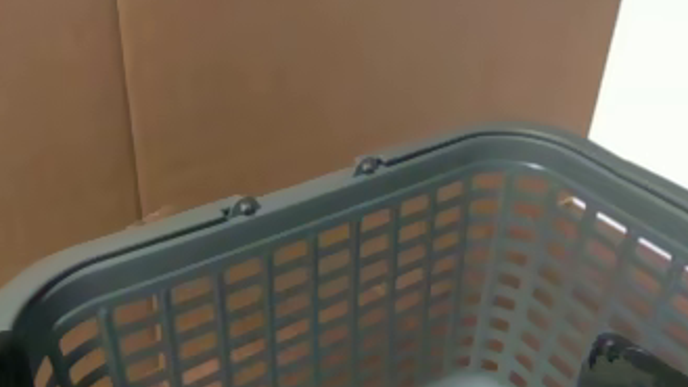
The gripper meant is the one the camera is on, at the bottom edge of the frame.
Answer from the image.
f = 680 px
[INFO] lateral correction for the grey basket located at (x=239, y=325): left
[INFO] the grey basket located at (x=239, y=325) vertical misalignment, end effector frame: 240 mm down
